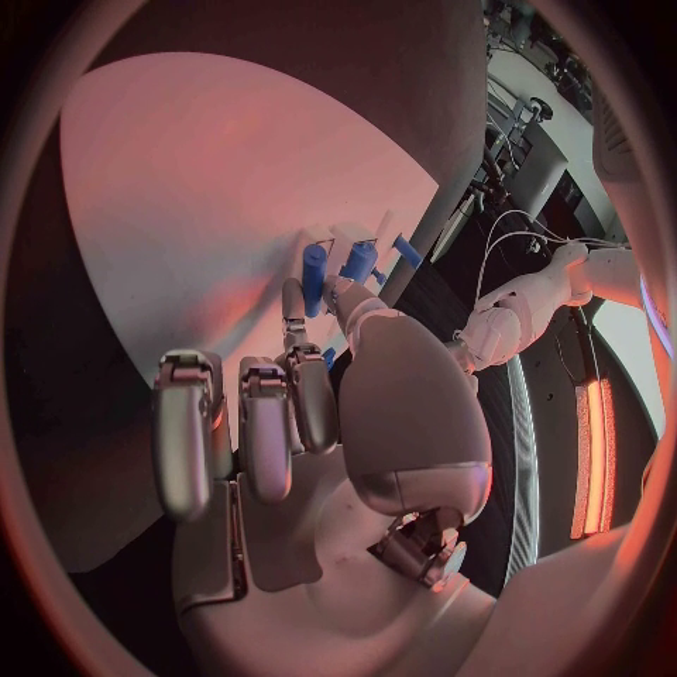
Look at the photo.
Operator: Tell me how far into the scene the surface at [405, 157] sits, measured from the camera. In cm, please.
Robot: 13.5 centimetres
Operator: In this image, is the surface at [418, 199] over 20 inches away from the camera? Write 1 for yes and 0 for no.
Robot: 0
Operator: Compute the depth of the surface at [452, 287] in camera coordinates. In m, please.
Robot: 2.242 metres
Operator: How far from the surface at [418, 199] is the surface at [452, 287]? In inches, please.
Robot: 100.5 inches
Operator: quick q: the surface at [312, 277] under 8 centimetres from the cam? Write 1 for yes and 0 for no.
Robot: 0
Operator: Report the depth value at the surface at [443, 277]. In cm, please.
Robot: 226.4 centimetres
